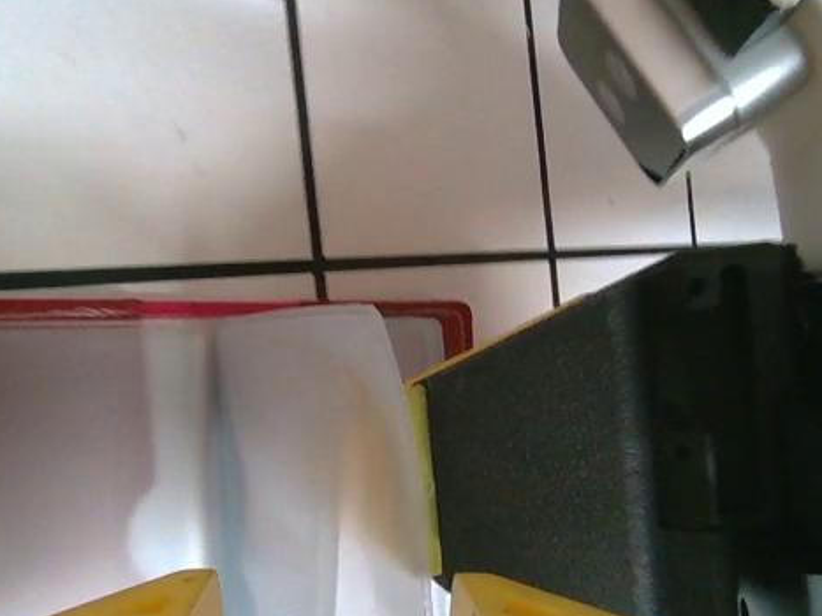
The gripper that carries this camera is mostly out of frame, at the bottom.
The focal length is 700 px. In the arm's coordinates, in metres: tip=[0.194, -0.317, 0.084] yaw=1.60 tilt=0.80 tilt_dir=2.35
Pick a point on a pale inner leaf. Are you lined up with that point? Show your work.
Pale inner leaf: at (314, 456)
Going straight down, the gripper lands at: (132, 523)
Gap right in the image ≈ 0.007 m
Gap up in the image ≈ 0.019 m
Image right, in the arm's axes = (cos(yaw), sin(yaw)) = (cos(1.60), sin(1.60)) = (-0.029, 1.000)
Image up, in the arm's axes = (-sin(yaw), cos(yaw)) = (-1.000, -0.029)
Move = gap right × image right + gap up × image up = 0.007 × (-0.029, 1.000) + 0.019 × (-1.000, -0.029) = (-0.019, 0.006) m
New position = tip + move = (0.194, -0.317) + (-0.019, 0.006) = (0.175, -0.311) m
Length of the move = √((-0.019)² + 0.006²) = 0.01992 m
Lined up (within 0.02 m)? 0.01992 < 0.02, so yes
